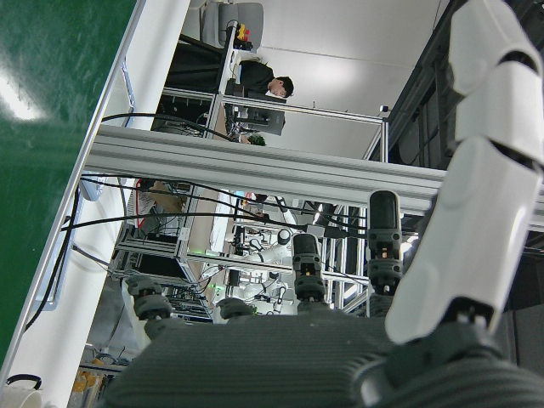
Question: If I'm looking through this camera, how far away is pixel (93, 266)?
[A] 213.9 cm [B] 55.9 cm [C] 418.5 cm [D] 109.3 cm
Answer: [D]

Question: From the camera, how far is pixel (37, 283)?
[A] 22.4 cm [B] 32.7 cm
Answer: [B]

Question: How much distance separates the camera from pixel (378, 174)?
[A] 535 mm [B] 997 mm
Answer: [A]

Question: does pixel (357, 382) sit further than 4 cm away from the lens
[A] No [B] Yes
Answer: [B]

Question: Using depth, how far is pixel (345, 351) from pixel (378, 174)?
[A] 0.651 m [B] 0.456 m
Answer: [B]

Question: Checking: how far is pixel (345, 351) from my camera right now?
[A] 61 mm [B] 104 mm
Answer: [B]

